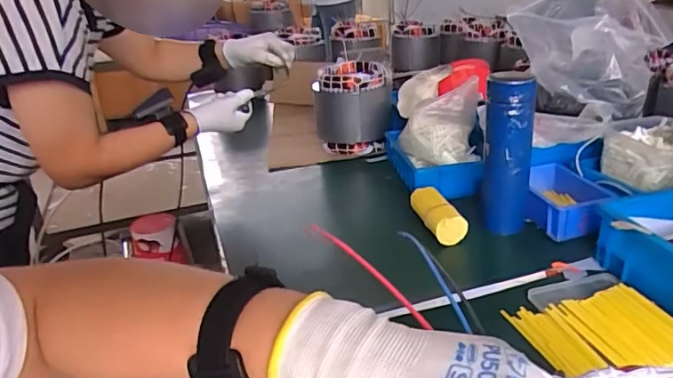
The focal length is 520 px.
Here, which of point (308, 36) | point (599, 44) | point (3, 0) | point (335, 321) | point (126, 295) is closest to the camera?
point (335, 321)

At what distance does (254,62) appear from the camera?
988 mm

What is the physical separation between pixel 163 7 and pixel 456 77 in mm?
585

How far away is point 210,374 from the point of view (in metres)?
0.275

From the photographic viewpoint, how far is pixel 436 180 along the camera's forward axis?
0.832 m

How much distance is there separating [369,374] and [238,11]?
2.089 m

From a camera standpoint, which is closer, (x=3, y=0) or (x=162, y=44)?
(x=3, y=0)

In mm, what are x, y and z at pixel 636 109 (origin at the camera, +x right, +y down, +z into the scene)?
(488, -129, 823)

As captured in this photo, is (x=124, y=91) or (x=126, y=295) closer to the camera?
(x=126, y=295)

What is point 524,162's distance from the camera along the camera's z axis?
2.296 feet

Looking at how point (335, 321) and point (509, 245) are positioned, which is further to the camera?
point (509, 245)

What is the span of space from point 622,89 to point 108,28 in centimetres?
89.2

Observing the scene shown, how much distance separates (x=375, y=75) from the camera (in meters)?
1.012

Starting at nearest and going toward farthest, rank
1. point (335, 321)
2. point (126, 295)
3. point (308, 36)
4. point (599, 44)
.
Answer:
point (335, 321)
point (126, 295)
point (599, 44)
point (308, 36)

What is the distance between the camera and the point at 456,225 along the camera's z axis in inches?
27.56

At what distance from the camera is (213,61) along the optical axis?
1006mm

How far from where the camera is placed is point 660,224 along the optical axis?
66.3cm

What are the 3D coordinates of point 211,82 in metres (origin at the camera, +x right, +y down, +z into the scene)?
(-0.245, -0.210, 1.030)

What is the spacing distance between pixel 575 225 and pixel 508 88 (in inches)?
8.25

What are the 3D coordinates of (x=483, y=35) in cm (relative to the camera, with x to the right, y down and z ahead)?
(44.7, -46.8, 155.3)

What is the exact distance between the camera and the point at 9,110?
2.409 ft

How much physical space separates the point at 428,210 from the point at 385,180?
22.0cm

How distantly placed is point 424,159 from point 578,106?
0.269 meters
